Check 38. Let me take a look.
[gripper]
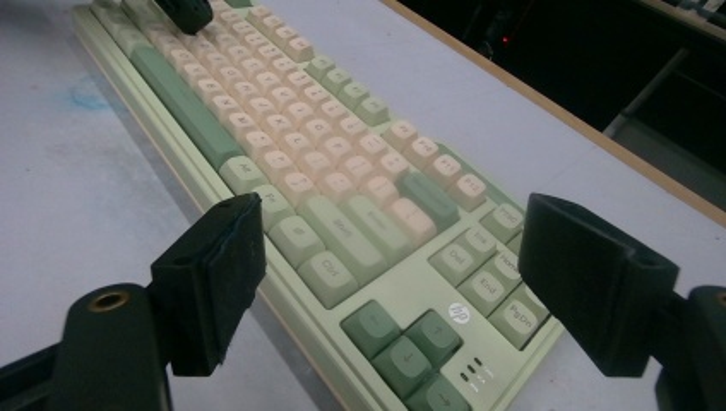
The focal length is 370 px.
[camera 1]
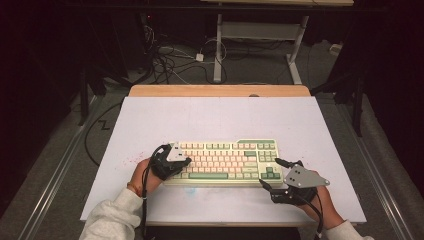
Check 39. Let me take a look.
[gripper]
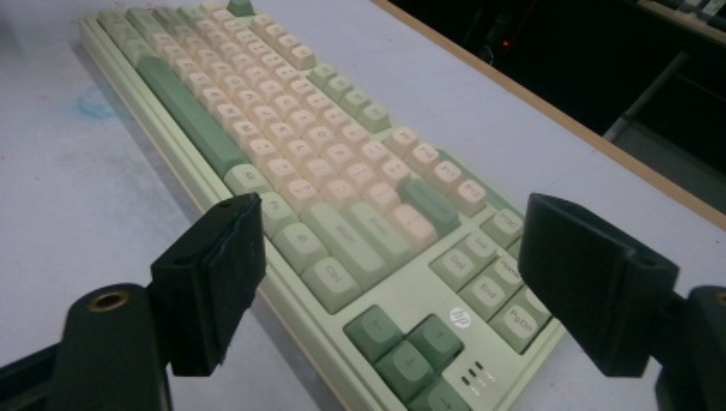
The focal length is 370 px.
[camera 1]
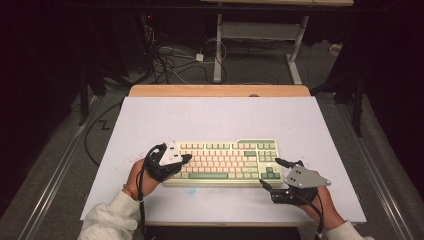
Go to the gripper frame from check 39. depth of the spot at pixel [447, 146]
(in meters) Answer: 0.323 m, roughly.
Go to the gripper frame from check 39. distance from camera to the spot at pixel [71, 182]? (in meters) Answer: It's roughly 0.194 m from the lens.
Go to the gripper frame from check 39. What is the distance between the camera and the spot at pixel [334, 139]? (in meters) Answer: It's roughly 0.230 m from the lens.
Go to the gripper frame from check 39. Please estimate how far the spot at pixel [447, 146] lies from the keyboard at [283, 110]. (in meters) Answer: It's about 0.150 m.
